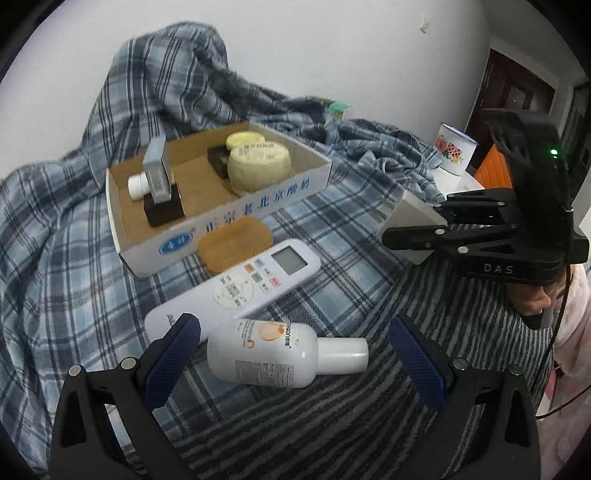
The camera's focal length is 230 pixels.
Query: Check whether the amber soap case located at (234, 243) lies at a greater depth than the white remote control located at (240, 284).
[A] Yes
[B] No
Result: A
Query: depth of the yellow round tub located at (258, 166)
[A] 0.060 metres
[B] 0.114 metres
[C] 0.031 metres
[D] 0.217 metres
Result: D
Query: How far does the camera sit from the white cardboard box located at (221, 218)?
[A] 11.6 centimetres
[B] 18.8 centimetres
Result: B
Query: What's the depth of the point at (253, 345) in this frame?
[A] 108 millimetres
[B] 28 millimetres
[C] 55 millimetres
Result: A
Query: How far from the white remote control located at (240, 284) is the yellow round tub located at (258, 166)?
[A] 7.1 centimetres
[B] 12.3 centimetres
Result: B
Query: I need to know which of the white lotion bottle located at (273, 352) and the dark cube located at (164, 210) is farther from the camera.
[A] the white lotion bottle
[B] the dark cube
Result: B
